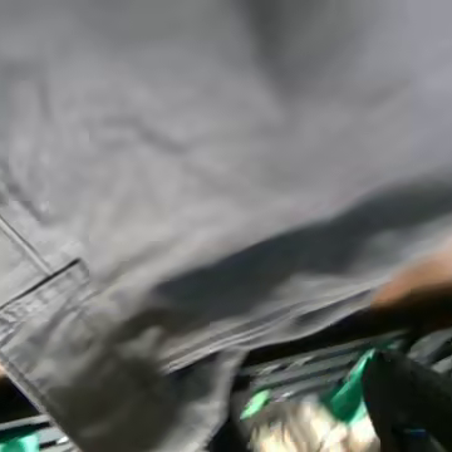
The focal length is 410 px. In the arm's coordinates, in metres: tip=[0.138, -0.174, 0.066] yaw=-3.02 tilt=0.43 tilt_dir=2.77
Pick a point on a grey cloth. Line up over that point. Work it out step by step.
Grey cloth: at (145, 163)
Where the gripper would land: (91, 195)
Offset right in the picture: about 0.021 m
Offset up in the picture: about 0.009 m
Picture right, in the arm's axes = (cos(yaw), sin(yaw)) = (cos(-3.02), sin(-3.02)) = (-0.993, -0.121)
Picture up, in the arm's axes = (-sin(yaw), cos(yaw)) = (0.121, -0.993)
Move = offset right * picture right + offset up * picture up = 0.021 * (-0.993, -0.121) + 0.009 * (0.121, -0.993) = (-0.020, -0.011) m
Goal = tip + move = (0.138, -0.174) + (-0.020, -0.011) = (0.118, -0.185) m
Distance to move = sqrt((-0.020)^2 + (-0.011)^2) = 0.023 m
Lined up before the move (within 0.02 m)? 0.023 >= 0.02, so no
